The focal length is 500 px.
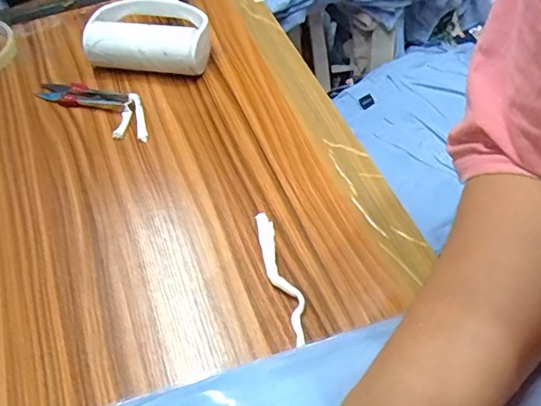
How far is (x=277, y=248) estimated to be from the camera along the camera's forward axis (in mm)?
361

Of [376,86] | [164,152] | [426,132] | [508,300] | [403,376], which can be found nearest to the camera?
[403,376]

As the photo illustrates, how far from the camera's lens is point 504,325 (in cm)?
22.0

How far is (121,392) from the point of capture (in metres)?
0.303

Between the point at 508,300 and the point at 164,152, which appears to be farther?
the point at 164,152

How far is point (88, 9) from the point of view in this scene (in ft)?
1.781

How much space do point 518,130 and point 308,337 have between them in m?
0.171

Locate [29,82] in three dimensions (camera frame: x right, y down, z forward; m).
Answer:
(-0.229, -0.114, 0.470)

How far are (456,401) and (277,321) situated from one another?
0.150 metres

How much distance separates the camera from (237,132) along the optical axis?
17.30 inches

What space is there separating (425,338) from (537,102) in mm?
128

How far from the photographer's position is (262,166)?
412 millimetres

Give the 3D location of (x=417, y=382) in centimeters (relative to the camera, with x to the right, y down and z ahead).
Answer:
(5.8, 7.1, 20.0)

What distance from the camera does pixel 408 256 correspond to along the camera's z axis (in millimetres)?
355

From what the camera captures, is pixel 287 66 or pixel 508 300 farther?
pixel 287 66

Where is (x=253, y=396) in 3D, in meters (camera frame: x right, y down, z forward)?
(-0.008, 0.093, 0.239)

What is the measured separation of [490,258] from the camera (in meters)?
0.245

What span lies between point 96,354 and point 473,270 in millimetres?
231

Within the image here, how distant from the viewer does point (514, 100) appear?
0.878 feet

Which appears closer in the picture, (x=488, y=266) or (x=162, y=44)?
(x=488, y=266)

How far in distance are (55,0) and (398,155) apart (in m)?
0.600

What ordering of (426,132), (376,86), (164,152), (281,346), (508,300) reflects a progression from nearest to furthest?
(508,300) < (281,346) < (164,152) < (426,132) < (376,86)

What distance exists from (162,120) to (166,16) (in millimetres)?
119
